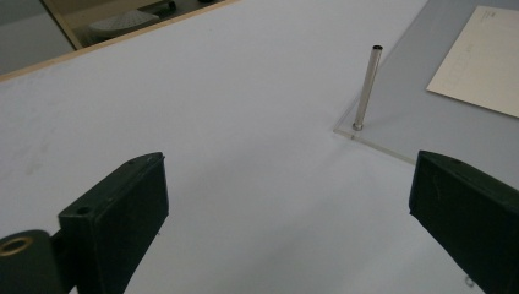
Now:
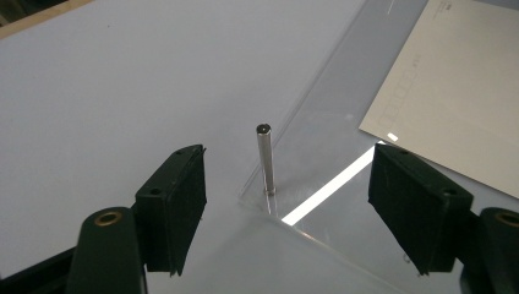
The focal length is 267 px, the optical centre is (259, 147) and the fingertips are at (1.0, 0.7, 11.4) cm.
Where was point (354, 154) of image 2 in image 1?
[424, 107]
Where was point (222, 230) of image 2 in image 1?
[321, 151]
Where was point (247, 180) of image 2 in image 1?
[338, 120]
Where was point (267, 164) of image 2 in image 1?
[365, 93]
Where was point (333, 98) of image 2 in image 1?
[401, 71]
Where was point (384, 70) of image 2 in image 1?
[442, 53]
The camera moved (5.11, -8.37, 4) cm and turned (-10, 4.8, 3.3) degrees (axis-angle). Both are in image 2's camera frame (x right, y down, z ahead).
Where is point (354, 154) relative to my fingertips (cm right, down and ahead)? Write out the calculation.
In image 1: (424, 107)
Lens distortion: small
With the camera's turn undone = (424, 107) rotated by (10, -4.8, -3.3) degrees = (397, 52)
Disparity in y = 52 - 154 = -102 px
Pixels from centre = 52 - 147 = -95 px
Depth = (focal length × move down - pixels from centre × move ahead) / disparity = (267 × (-8.37) - (-95) × 4) / (-102) = (-2234.79 - (-380)) / (-102) = -1854.79 / (-102) = 18.2 cm
Right of the camera = (x - centre x) × depth / focal length = (354 - 259) × 18.2 / 267 = 6.5 cm
Down from the camera = (y - centre y) × depth / focal length = (154 - 147) × 18.2 / 267 = 0.5 cm
From the fingertips = (right, down, depth) - fingertips = (6.5, 0.5, 18.2) - (1.0, 0.7, 11.4) = (5.5, -0.2, 6.8) cm
Would closing now pinch that exact spot? no
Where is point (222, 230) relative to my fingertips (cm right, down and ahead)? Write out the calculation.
In image 1: (321, 151)
Lens distortion: small
With the camera's turn undone = (321, 151) rotated by (10, -4.8, -3.3) degrees = (297, 101)
Disparity in y = 101 - 230 = -129 px
Pixels from centre = 101 - 147 = -46 px
Depth = (focal length × move down - pixels from centre × move ahead) / disparity = (267 × (-8.37) - (-46) × 4) / (-129) = (-2234.79 - (-184)) / (-129) = -2050.79 / (-129) = 15.9 cm
Right of the camera = (x - centre x) × depth / focal length = (222 - 259) × 15.9 / 267 = -2.2 cm
Down from the camera = (y - centre y) × depth / focal length = (230 - 147) × 15.9 / 267 = 4.9 cm
From the fingertips = (right, down, depth) - fingertips = (-2.2, 4.9, 15.9) - (1.0, 0.7, 11.4) = (-3.2, 4.2, 4.5) cm
Would closing now pinch that exact spot? no
